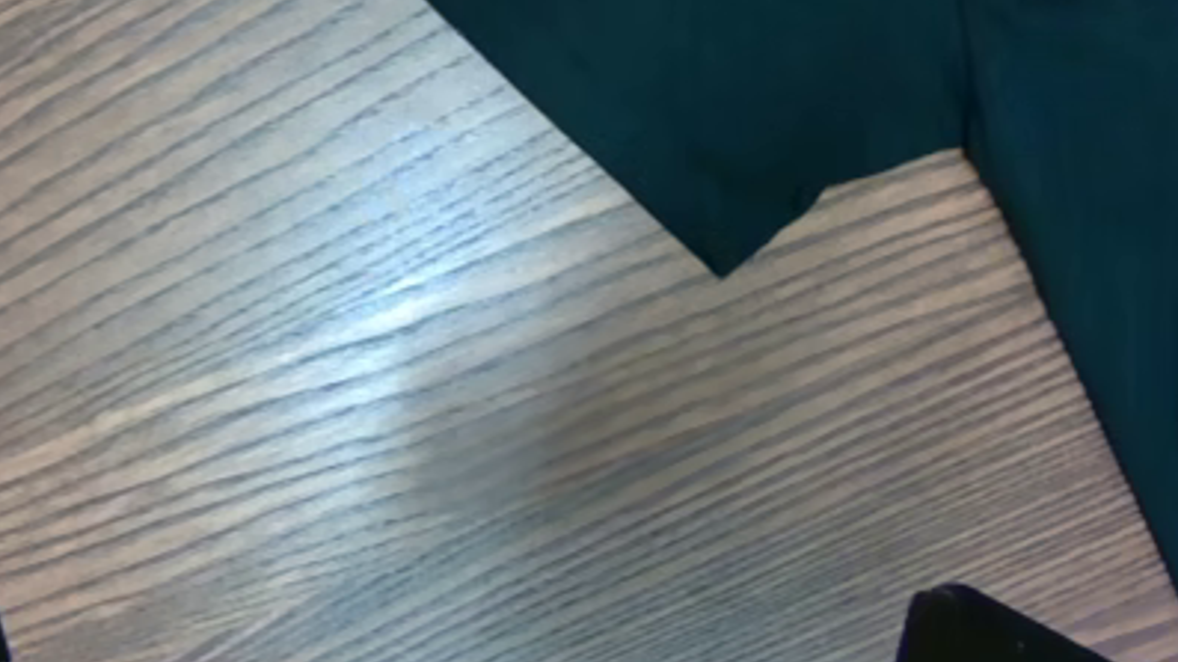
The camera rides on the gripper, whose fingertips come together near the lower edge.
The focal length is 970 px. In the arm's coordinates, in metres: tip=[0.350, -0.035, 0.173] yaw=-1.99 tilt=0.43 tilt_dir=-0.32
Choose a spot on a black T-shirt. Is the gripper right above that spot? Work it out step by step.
Black T-shirt: at (1051, 78)
Going straight down, the gripper lands at: (481, 402)
Gap right in the image ~ 0.157 m
Gap up in the image ~ 0.092 m
Image right, in the arm's axes = (cos(yaw), sin(yaw)) = (cos(-1.99), sin(-1.99)) = (-0.407, -0.913)
Image up, in the arm's axes = (-sin(yaw), cos(yaw)) = (0.913, -0.407)
Move = gap right * image right + gap up * image up = 0.157 * (-0.407, -0.913) + 0.092 * (0.913, -0.407) = (0.020, -0.181) m
New position = tip + move = (0.350, -0.035) + (0.020, -0.181) = (0.370, -0.216) m
Distance to move = sqrt(0.020**2 + (-0.181)**2) = 0.182 m
Lined up (within 0.02 m)? 0.182 >= 0.02, so no
